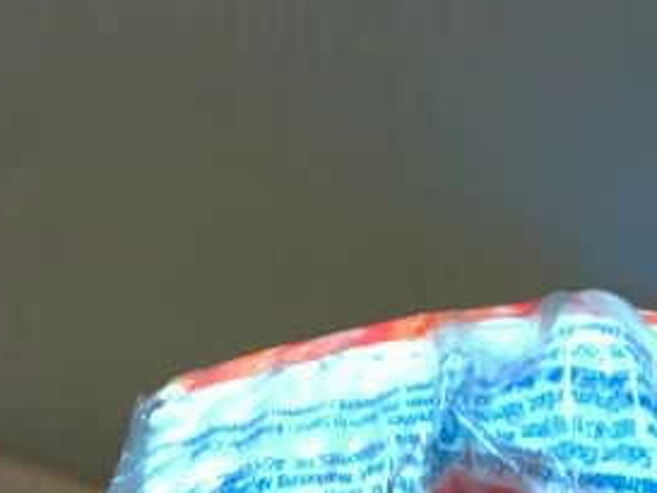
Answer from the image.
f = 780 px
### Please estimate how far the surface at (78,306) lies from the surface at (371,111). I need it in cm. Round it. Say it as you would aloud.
fourteen centimetres

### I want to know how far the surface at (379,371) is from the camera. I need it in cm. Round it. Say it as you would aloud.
seven centimetres

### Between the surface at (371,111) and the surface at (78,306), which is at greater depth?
the surface at (78,306)

